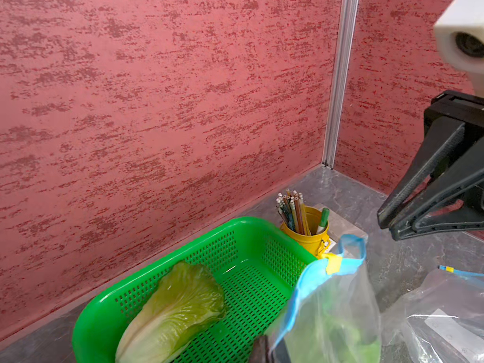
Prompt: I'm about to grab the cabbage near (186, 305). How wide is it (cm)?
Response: About 9.3 cm

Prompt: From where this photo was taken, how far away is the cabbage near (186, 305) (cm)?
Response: About 42.9 cm

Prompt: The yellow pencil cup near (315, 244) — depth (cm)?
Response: About 53.3 cm

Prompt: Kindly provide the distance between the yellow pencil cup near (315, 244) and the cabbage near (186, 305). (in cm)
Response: About 26.0 cm

